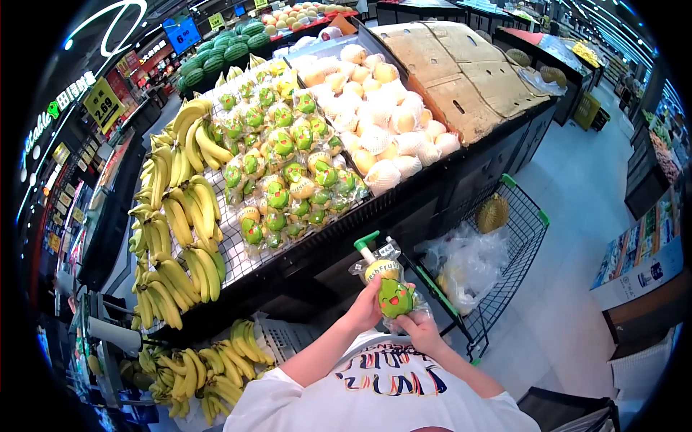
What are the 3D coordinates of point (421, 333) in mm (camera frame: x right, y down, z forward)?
(121, 224, 375)

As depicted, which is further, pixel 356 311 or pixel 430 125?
pixel 430 125

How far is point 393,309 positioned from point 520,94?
5.139 ft

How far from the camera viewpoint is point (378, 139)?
70.2cm

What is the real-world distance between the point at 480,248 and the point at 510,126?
68.8cm

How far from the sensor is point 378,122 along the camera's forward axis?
724mm

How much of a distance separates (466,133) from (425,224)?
1.705 ft

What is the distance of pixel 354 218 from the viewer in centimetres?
75.3

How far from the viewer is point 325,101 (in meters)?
0.760

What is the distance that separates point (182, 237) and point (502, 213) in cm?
144.4

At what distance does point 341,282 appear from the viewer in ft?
3.521

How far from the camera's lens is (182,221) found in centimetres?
61.4

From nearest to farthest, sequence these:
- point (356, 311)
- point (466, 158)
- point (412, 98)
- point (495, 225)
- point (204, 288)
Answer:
point (356, 311)
point (204, 288)
point (412, 98)
point (466, 158)
point (495, 225)

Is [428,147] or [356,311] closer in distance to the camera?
[356,311]

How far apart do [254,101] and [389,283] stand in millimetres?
829

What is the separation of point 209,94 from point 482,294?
1.541m

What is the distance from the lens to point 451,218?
57.61 inches

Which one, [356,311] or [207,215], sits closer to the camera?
[356,311]

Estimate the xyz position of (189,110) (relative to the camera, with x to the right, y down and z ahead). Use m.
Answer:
(-0.706, -0.449, 0.643)

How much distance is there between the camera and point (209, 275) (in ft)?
1.954

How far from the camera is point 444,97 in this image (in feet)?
2.985

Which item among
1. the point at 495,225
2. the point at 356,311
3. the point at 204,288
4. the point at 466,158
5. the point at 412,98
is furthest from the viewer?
the point at 495,225

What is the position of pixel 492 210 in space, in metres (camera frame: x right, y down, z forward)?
(0.682, -0.035, 0.994)
